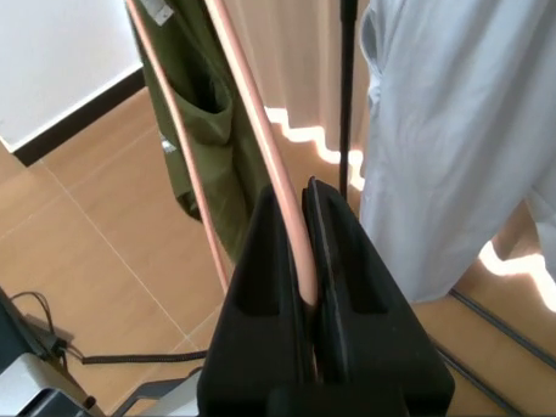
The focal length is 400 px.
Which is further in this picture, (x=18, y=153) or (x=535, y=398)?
(x=18, y=153)

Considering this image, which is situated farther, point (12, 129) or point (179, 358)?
point (12, 129)

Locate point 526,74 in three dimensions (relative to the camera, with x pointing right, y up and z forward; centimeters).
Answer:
(26.8, 14.5, 43.0)

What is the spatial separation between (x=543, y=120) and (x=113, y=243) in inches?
50.13

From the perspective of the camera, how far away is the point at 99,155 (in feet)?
5.18

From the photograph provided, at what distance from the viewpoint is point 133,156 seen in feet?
5.05

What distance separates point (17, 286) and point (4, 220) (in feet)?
1.03

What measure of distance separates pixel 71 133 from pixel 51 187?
0.27 meters

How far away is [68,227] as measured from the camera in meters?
1.43

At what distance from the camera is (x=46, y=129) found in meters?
1.63

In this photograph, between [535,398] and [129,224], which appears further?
[129,224]

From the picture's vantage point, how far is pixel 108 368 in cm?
114.8

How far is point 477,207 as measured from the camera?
623 millimetres

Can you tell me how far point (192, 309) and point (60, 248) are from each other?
57.8 cm

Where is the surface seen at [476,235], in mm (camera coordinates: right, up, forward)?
(341, -46, 687)

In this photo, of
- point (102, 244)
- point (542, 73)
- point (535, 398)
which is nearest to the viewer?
point (542, 73)

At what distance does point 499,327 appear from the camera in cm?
103.0

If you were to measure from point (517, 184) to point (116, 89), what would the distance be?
1.61 metres

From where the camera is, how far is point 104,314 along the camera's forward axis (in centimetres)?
123.9

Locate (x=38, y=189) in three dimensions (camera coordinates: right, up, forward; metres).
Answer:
(-0.953, 0.078, 1.554)

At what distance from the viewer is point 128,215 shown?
1.41m

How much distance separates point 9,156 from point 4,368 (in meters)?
1.60

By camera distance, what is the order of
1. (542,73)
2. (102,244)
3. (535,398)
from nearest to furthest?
(542,73)
(535,398)
(102,244)
